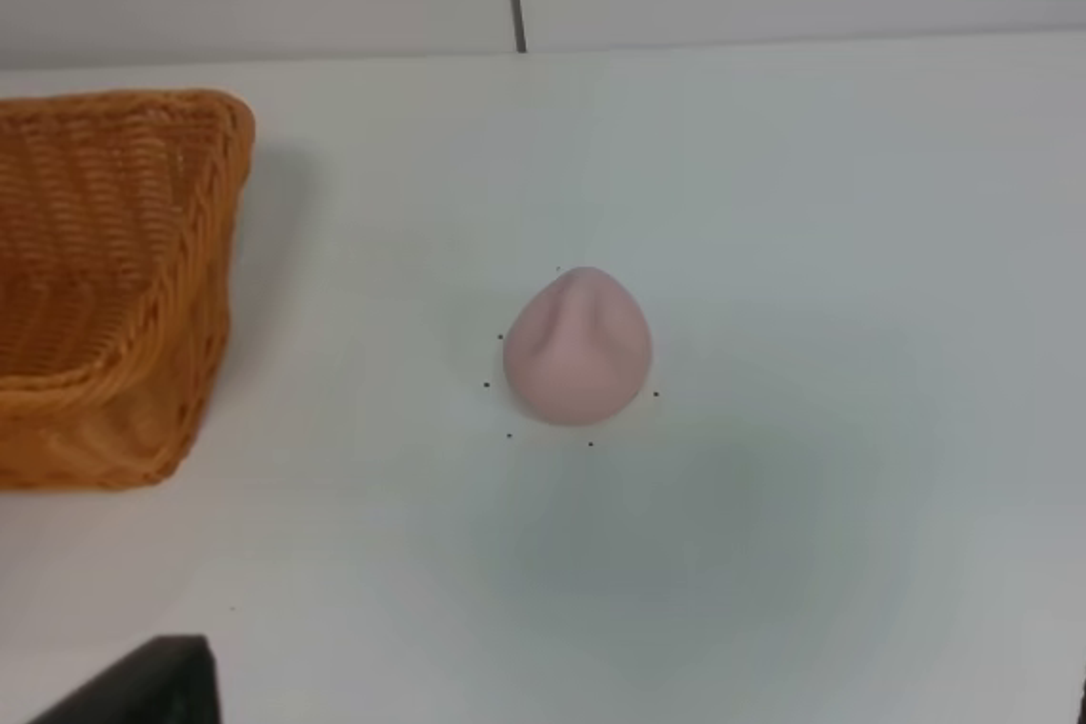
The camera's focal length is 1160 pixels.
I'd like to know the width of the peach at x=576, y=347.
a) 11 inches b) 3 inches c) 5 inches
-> b)
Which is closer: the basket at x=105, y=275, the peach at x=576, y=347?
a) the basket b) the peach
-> b)
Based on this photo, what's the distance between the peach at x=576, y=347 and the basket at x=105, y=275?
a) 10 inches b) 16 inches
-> a)
